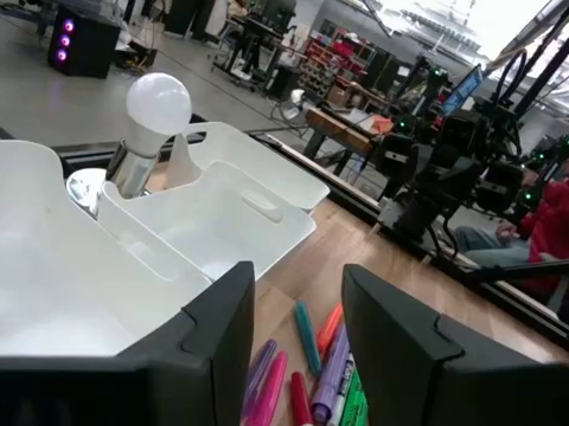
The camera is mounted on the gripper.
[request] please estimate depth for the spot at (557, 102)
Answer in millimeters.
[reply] approx. 3672 mm
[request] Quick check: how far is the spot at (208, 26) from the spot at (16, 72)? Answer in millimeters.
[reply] approx. 2327 mm
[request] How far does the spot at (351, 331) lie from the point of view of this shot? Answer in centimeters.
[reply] approx. 9.6 cm
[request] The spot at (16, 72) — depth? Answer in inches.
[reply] approx. 101.1 in
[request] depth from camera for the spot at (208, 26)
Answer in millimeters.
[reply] approx. 4336 mm
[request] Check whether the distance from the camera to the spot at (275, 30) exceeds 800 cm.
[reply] no
